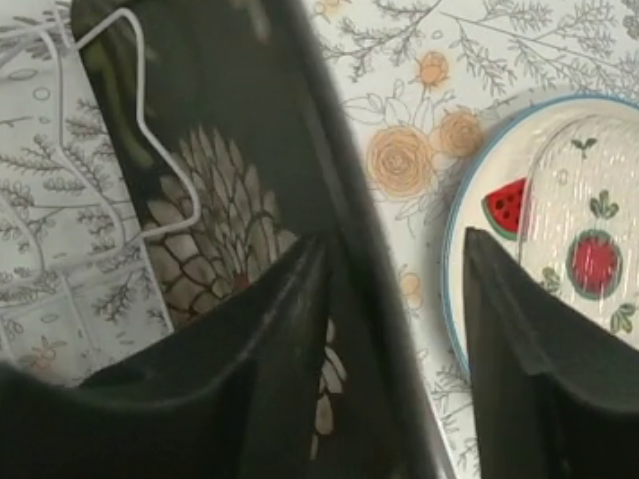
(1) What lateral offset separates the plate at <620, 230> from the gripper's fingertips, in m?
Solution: 0.132 m right
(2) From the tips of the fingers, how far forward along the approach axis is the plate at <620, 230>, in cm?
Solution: 16.0 cm
